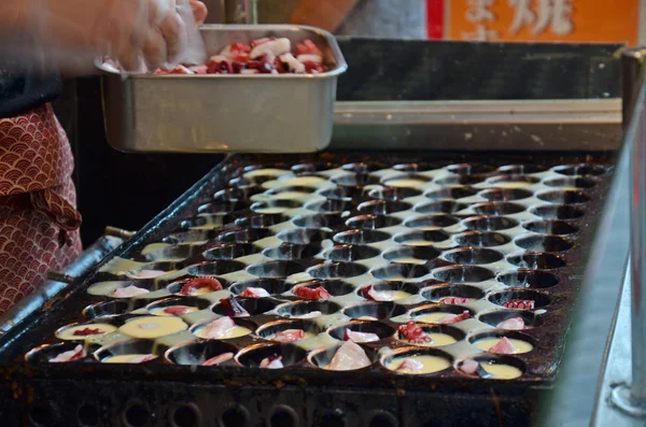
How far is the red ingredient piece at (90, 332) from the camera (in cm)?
146.8
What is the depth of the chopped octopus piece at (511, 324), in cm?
147.8
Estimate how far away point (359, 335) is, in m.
1.463
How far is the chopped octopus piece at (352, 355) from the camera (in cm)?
141.3
